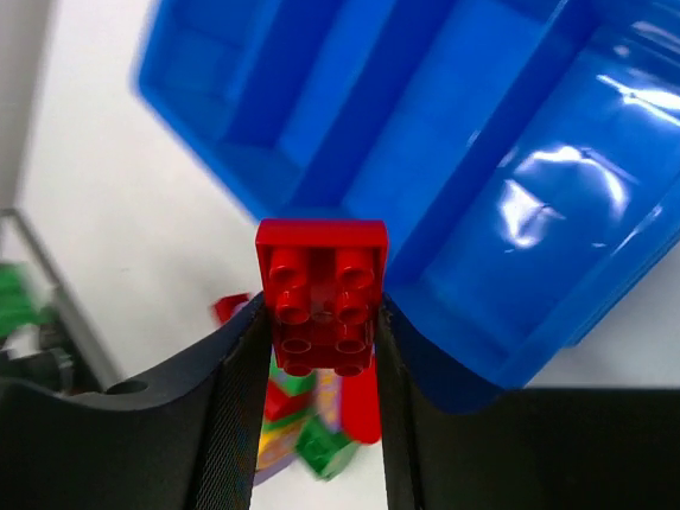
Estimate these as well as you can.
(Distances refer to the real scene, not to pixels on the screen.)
Prompt: Distance of the spot at pixel (246, 289) relative to the spot at pixel (313, 330)? A rough figure will do.
Response: approx 30 centimetres

Prompt: How far is the spot at pixel (364, 238) away from the spot at pixel (20, 8)? A rough figure will do.
Response: My estimate is 76 centimetres.

Prompt: Please tell me the depth of the spot at pixel (246, 289) as seen from the camera. A rough figure will do.
Response: 43 centimetres, roughly.

Prompt: The spot at pixel (313, 330) is how far from the camera? A rough figure will do.
Response: It's about 14 centimetres away.

Prompt: How far does the camera sit from the spot at pixel (195, 446)? A rough figure will do.
Response: Roughly 7 centimetres.

Prompt: Say how far the spot at pixel (421, 204) is from the spot at pixel (195, 446). A rough figure will do.
Response: It comes to 26 centimetres.

Prompt: Checking: how far is the spot at pixel (46, 244) from my camera right now? A rough figure will do.
Response: Approximately 70 centimetres.

